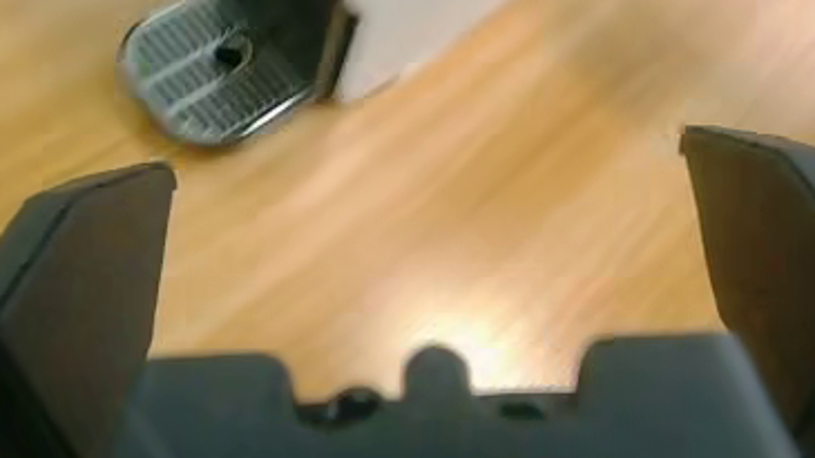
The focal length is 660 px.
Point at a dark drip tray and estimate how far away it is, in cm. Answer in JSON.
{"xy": [208, 79], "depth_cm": 35.9}
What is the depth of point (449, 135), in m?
0.421
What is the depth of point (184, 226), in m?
0.354
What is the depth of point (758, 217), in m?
0.097
